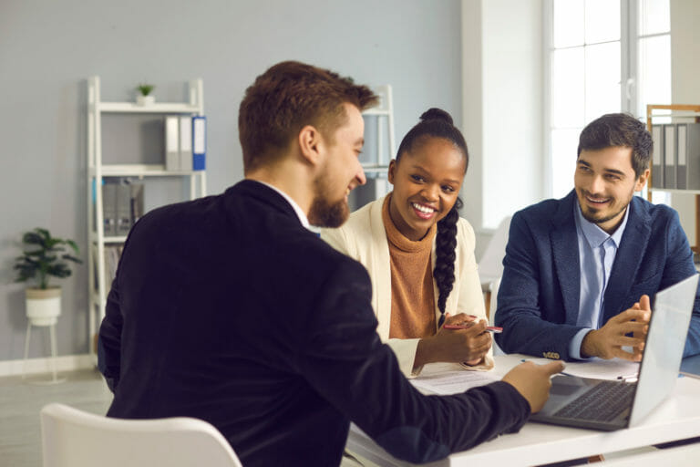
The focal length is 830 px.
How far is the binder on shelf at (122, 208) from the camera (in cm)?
473.0
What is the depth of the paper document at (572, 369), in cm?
181.8
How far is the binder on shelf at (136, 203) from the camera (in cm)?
476.6
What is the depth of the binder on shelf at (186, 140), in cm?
477.7
